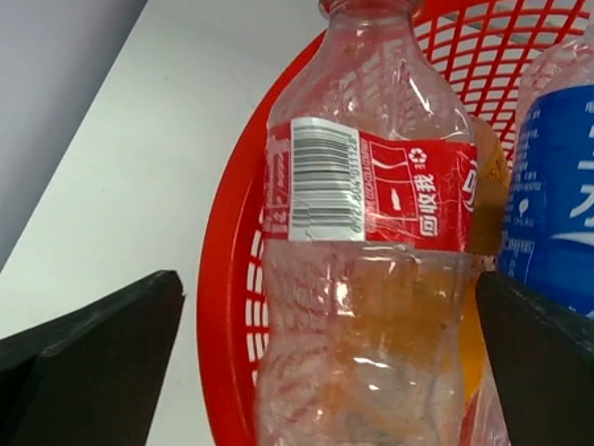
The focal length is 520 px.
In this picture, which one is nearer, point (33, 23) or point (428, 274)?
point (428, 274)

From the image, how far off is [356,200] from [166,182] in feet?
1.01

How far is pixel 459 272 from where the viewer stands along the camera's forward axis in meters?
0.13

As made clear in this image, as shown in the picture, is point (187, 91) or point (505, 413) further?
point (187, 91)

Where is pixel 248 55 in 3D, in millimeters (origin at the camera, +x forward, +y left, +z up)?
(433, 40, 139)

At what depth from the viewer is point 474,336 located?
0.498ft

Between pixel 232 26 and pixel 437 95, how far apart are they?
343mm

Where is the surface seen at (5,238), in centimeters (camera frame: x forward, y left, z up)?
(42.6, 22.8, -1.2)

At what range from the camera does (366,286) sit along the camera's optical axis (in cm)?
12.9

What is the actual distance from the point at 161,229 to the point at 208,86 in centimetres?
12.4

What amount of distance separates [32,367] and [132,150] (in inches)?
14.06

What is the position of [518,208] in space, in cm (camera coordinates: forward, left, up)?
(13.6, -6.1, 0.4)

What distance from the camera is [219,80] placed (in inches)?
16.92

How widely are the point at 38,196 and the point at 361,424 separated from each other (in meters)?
0.39

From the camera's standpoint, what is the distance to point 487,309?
0.452ft

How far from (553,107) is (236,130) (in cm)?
31.5

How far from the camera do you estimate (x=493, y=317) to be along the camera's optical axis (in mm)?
129

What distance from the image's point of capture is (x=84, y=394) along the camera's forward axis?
0.331ft

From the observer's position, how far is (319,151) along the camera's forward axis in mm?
132

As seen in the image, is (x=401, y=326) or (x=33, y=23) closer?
(x=401, y=326)

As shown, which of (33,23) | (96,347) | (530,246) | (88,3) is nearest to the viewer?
(96,347)

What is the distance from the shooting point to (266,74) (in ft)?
1.40

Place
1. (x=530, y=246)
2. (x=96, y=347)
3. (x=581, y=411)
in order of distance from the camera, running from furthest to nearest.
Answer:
1. (x=530, y=246)
2. (x=96, y=347)
3. (x=581, y=411)
